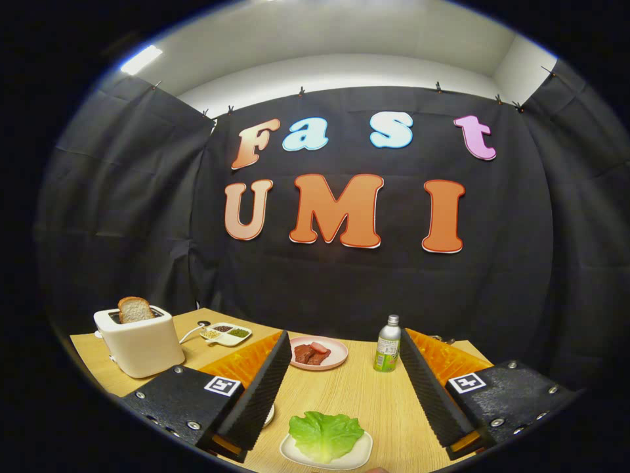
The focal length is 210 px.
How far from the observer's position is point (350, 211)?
811 mm

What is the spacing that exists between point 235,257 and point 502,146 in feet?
4.686

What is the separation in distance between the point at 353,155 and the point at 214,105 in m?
1.458

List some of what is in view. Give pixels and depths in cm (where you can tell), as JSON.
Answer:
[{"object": "cream toaster", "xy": [139, 341]}, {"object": "small white tray", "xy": [361, 453]}, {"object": "leafy greens", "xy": [325, 435]}, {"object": "divided condiment dish", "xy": [226, 334], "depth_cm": 61.7}, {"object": "wooden table", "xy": [353, 394], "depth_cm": 34.2}, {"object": "pale plate", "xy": [270, 415]}]

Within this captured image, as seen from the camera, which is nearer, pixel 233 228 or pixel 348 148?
pixel 348 148

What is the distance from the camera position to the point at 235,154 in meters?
1.108

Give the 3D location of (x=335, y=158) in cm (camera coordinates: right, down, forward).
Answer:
(7.6, -38.3, 86.8)

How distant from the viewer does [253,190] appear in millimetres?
1010

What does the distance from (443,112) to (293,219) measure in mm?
920

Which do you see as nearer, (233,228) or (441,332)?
(441,332)

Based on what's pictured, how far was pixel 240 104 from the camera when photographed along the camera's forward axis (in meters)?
1.223

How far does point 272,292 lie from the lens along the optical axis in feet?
3.045

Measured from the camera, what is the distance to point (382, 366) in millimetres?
421

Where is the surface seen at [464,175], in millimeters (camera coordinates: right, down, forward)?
(583, -290, 675)

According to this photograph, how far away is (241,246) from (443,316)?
0.963m

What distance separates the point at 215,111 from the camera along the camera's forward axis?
1.312 m

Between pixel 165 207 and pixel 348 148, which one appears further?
pixel 165 207

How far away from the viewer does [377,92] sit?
845 millimetres
